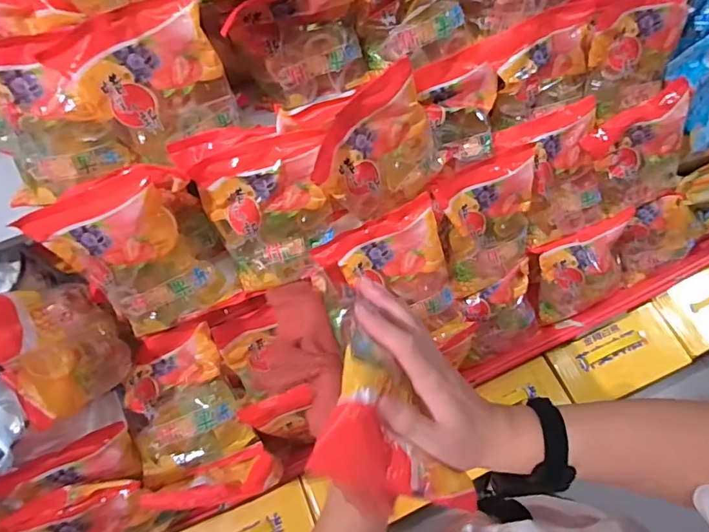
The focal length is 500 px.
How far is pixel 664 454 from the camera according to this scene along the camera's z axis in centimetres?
41.2

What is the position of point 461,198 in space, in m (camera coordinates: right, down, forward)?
(0.144, -0.090, 0.659)

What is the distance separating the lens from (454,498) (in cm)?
39.4

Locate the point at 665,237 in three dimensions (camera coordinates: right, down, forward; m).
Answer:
(0.506, -0.047, 0.781)

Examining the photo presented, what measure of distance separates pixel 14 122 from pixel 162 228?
20.2 cm

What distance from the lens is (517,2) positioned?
0.658 metres

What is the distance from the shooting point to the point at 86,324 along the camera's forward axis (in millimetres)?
643

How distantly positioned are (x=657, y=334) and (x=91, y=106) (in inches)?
33.81

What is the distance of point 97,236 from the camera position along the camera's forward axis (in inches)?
22.08

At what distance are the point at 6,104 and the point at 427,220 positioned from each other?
495 millimetres

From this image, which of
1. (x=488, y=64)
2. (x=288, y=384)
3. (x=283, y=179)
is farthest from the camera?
(x=488, y=64)

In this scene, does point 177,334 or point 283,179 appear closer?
point 283,179

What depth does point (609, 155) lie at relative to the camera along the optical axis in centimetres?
69.8

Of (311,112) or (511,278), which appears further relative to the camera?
(511,278)

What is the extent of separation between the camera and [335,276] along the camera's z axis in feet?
2.115

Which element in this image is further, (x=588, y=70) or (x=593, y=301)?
(x=593, y=301)

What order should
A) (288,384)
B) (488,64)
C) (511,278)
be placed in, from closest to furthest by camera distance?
(288,384) → (488,64) → (511,278)

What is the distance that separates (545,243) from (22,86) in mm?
688

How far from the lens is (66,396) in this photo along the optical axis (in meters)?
0.569

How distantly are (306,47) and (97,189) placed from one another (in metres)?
0.293

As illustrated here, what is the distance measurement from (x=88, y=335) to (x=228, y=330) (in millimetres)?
181

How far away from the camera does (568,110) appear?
68.6 centimetres

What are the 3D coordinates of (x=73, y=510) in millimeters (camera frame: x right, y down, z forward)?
(-315, 274, 581)
